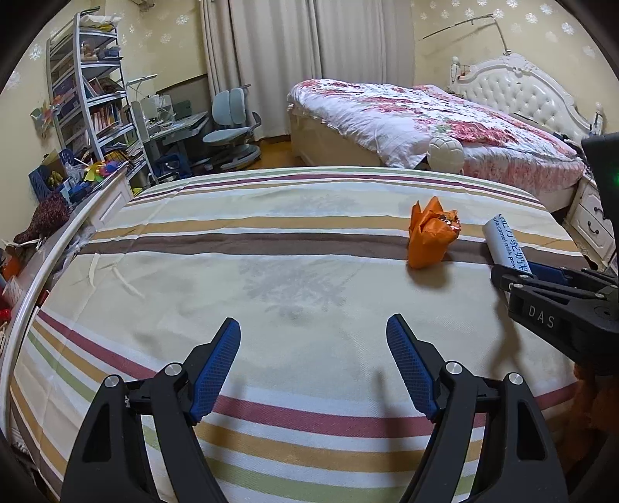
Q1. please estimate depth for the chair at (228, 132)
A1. 191.4 cm.

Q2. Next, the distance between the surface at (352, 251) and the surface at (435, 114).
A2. 77.9 cm.

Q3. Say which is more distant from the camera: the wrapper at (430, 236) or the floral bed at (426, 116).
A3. The floral bed.

